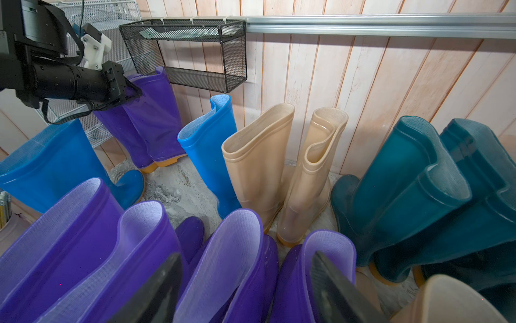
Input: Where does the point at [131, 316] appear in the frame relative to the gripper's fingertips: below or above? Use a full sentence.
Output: In the frame, the point at [131, 316] is below the gripper's fingertips.
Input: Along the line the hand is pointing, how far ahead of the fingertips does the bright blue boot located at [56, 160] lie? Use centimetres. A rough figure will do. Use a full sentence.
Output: For the fingertips to be even with the bright blue boot located at [56, 160], the arm must advance 21 cm.
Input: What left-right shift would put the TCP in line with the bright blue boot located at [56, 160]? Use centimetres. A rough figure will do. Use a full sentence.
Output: Compared with the fingertips, the bright blue boot located at [56, 160] sits off to the side by 34 cm to the left.
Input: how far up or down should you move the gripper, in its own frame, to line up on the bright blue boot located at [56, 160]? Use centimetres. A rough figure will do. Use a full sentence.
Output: For the arm to point straight at the bright blue boot located at [56, 160], its up/down shift in gripper coordinates is 5 cm down.
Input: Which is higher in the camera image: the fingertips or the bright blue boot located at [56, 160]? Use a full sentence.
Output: In the camera image, the bright blue boot located at [56, 160] appears higher than the fingertips.
